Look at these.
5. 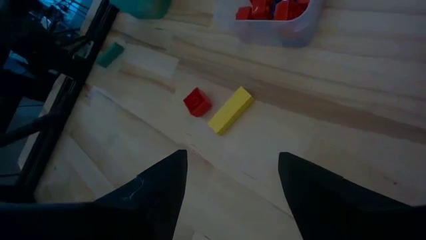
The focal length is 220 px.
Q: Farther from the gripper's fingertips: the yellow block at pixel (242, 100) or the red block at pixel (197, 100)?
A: The red block
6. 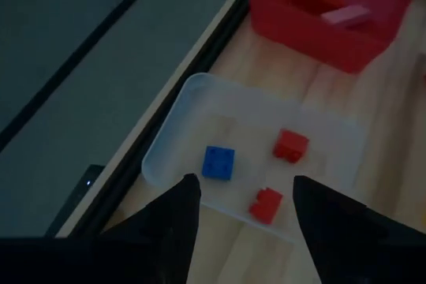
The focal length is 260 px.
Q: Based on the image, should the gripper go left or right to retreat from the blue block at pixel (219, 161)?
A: Right
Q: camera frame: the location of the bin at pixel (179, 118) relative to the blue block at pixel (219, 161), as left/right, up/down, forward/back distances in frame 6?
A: Left 41 mm / up 45 mm / back 8 mm
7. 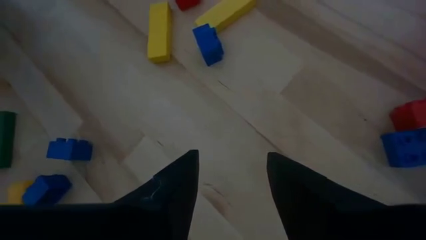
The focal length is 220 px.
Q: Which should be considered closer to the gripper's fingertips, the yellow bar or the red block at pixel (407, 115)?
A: The red block
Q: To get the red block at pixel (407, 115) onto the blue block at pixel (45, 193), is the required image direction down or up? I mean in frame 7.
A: Down
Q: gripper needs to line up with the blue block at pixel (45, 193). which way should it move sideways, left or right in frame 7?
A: Left
